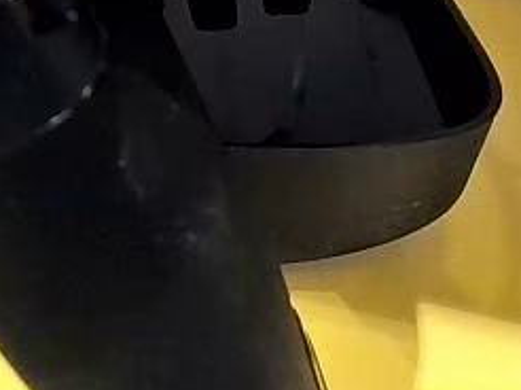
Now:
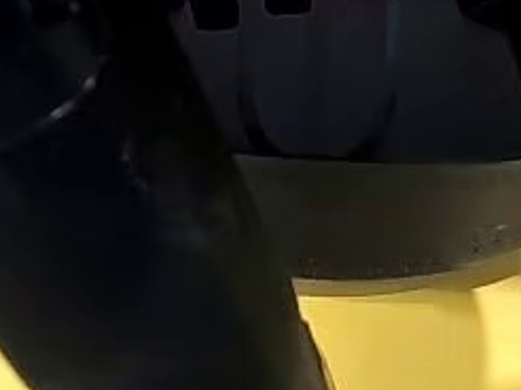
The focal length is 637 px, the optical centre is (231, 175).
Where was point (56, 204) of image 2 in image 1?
on the gripper
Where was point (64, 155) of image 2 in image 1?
on the gripper
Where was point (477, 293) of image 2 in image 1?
hidden
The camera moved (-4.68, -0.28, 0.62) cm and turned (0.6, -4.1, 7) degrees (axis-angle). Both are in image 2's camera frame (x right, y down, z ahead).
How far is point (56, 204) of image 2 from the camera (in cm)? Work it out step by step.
Match in image 1: it moves with the camera, so can't triangulate
Depth by eye ≈ 5.9 cm
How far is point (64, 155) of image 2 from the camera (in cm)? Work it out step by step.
Match in image 1: it moves with the camera, so can't triangulate
Depth by eye ≈ 5.7 cm
